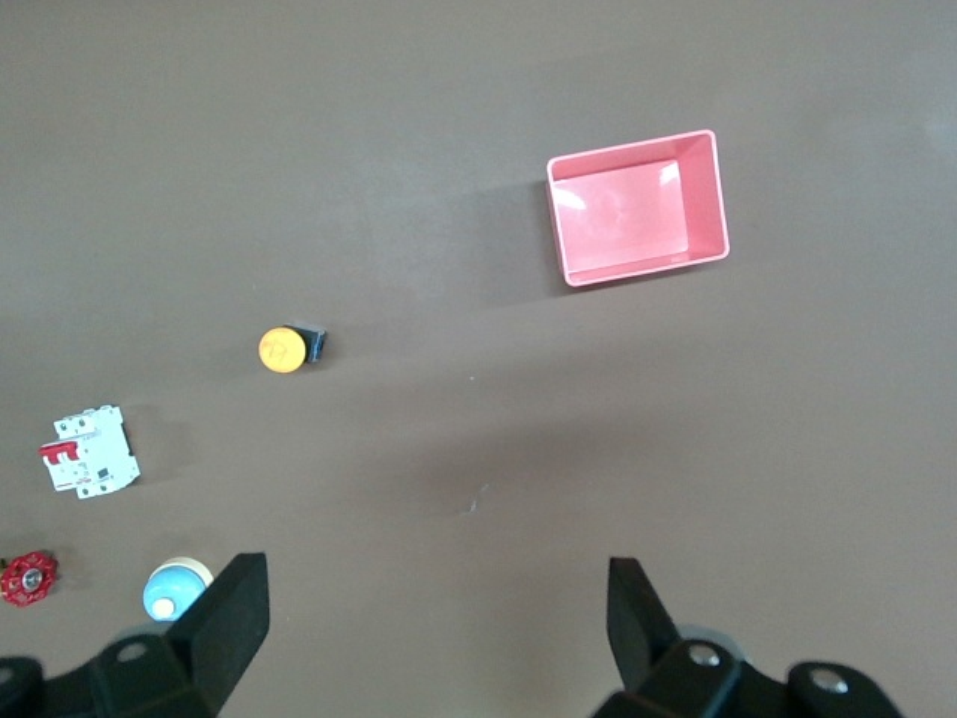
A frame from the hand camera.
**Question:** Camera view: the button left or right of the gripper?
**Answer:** I'm going with left.

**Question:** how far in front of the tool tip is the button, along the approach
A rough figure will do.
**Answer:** Still 34 cm.

